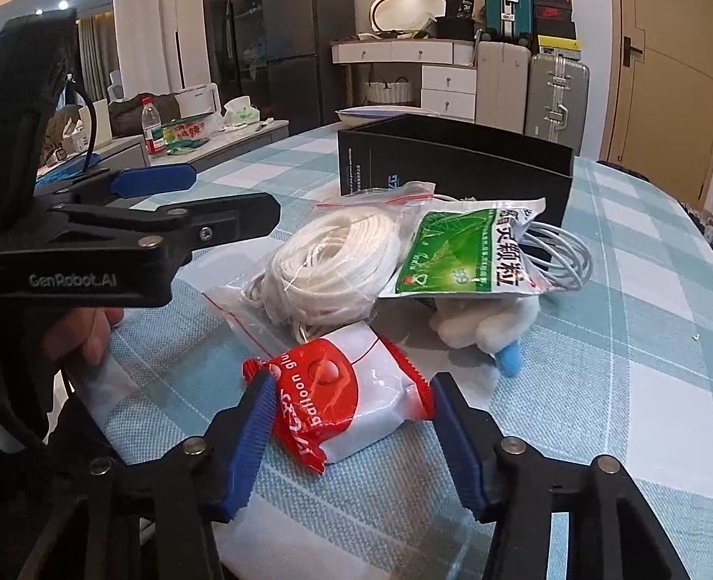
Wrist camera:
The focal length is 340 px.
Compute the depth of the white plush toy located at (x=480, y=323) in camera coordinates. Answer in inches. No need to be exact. The range from the camera to the white plush toy located at (x=480, y=323) is 5 in.
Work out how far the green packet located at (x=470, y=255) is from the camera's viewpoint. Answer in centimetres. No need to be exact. From the lens, the green packet located at (x=470, y=255) is about 14 cm away.
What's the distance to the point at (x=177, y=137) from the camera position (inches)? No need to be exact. Along the camera's viewing axis, the point at (x=177, y=137) is 44 in out.
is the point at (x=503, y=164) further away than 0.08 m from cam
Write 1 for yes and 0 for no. 1
